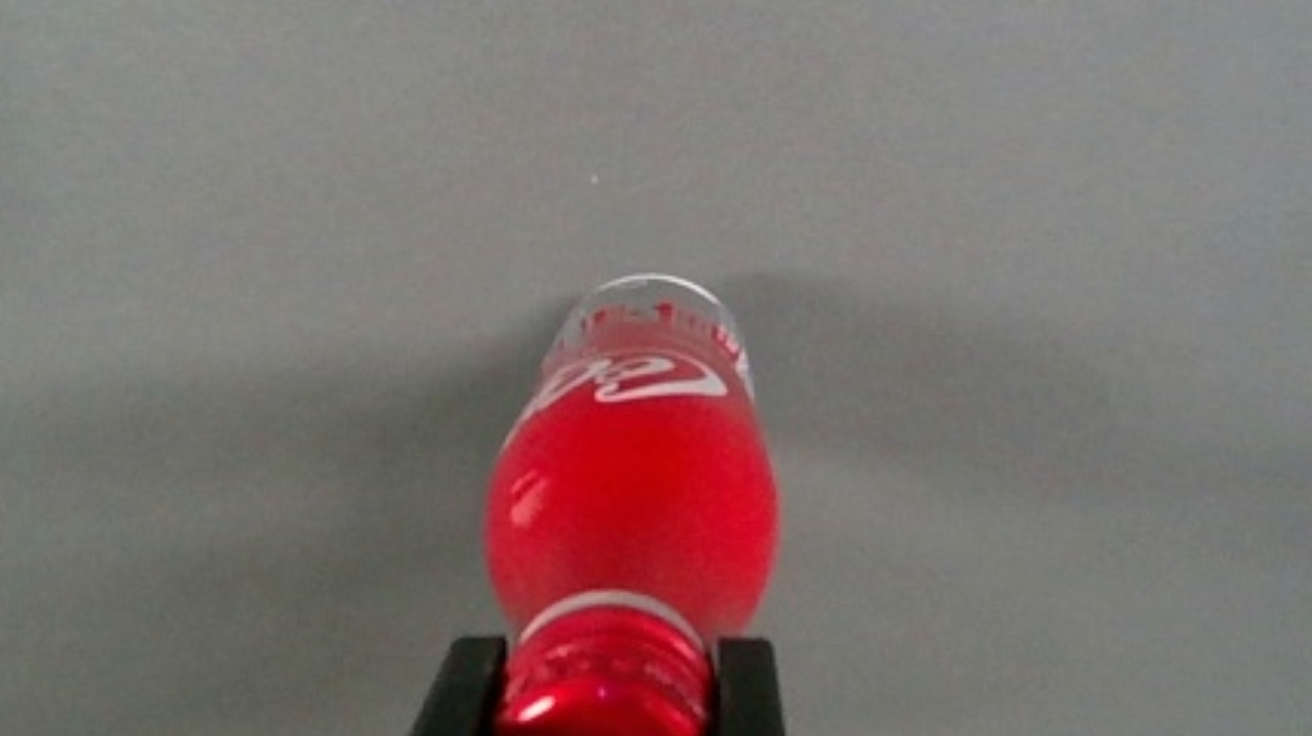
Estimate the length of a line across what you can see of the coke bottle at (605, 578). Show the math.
Physical size ≈ 4.3 cm
Edges: (492, 578), (767, 578)
Apparent size = 767 - 492 = 275 px
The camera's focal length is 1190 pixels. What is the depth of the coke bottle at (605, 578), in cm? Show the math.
Depth = focal length · physical size / apparent size = 1190 · 4.3 / 275 = 18.6 cm
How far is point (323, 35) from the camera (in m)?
0.333
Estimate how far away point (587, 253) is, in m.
0.346
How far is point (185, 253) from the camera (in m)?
0.346
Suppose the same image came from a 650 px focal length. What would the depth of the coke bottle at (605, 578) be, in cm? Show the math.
Depth = focal length · physical size / apparent size = 650 · 4.3 / 275 = 10.2 cm
